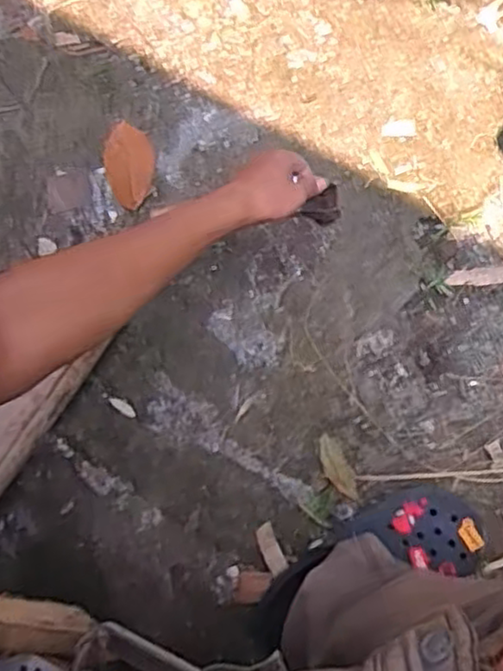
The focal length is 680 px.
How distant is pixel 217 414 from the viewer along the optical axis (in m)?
0.85

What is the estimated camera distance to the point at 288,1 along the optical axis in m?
1.01

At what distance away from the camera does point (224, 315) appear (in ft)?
2.91

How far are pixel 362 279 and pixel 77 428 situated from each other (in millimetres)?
391

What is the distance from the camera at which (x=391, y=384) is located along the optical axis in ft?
2.74

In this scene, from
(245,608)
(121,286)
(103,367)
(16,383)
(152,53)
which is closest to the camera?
(16,383)

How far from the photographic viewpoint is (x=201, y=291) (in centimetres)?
89.6

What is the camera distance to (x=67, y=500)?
33.46 inches

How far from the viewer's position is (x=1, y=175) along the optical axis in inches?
39.51

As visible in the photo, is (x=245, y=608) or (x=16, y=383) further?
(x=245, y=608)

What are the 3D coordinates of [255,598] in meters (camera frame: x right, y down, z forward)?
(0.009, 0.273, 0.782)

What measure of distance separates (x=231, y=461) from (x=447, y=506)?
0.25 metres

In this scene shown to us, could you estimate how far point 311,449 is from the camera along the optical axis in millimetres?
815

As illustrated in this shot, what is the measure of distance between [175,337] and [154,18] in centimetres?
53.7

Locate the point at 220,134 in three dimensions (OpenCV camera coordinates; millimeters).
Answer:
(-47, -294, 971)

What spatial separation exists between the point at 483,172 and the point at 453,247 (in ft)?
0.40

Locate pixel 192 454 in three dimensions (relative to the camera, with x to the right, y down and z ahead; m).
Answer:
(-0.065, 0.133, 0.842)

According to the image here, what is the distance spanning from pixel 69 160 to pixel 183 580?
578 millimetres

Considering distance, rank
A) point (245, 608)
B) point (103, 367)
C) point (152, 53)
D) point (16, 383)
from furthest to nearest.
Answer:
point (152, 53)
point (103, 367)
point (245, 608)
point (16, 383)

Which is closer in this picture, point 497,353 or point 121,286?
point 121,286

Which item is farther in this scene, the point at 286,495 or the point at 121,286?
the point at 286,495

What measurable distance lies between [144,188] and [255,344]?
281mm

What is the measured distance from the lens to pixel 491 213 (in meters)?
0.88
